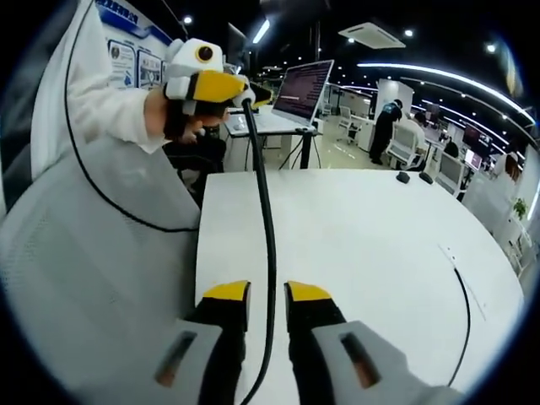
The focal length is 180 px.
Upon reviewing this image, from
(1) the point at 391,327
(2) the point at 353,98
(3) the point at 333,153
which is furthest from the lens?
(2) the point at 353,98

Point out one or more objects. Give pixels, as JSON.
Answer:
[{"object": "cable", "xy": [268, 219]}]

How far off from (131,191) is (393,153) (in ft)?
9.470

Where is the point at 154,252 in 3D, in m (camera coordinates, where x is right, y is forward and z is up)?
(-0.174, 0.221, -0.074)

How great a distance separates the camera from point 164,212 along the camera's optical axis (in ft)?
0.902

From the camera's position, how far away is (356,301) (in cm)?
22.4

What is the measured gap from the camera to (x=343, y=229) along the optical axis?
0.367 metres

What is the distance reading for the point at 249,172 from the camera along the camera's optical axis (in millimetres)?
573

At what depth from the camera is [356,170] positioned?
0.658 m

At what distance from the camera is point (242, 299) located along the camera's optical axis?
0.082m

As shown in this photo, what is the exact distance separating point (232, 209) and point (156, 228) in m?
0.190

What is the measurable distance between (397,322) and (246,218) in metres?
0.360

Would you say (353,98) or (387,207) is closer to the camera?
(387,207)

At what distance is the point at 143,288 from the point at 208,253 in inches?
5.45

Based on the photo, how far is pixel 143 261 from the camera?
19.5 centimetres

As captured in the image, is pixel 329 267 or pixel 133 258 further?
pixel 329 267

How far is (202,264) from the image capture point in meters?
0.275

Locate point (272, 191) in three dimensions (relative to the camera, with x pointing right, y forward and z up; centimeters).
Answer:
(0.8, 48.0, 3.3)
